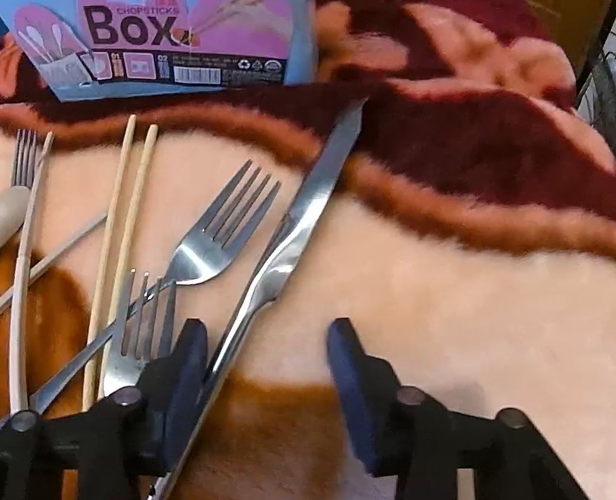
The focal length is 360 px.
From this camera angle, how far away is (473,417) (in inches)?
3.01

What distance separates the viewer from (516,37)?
0.19 m

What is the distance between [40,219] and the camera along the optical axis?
6.00 inches

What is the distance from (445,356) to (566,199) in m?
0.10

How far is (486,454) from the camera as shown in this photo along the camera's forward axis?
0.221ft

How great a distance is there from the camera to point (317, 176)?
0.14 m

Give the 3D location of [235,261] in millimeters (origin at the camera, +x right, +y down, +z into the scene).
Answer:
(-28, 4, 138)

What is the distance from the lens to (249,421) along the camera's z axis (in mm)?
113

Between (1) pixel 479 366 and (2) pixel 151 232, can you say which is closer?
(1) pixel 479 366

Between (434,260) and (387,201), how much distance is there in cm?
3.1

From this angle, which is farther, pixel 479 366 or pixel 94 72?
pixel 94 72

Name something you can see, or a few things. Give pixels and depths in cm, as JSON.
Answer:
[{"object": "steel knife", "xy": [299, 217], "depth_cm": 13.4}, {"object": "big steel fork", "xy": [223, 223], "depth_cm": 14.1}]

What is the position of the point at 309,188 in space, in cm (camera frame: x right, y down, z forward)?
(0.1, -2.4, 13.9)

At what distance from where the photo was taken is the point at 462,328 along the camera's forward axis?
4.84 inches

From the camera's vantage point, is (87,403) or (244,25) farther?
(244,25)

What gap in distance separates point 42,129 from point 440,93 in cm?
24.3

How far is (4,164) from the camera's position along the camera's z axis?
0.560 ft

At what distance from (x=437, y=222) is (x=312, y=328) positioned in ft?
0.21
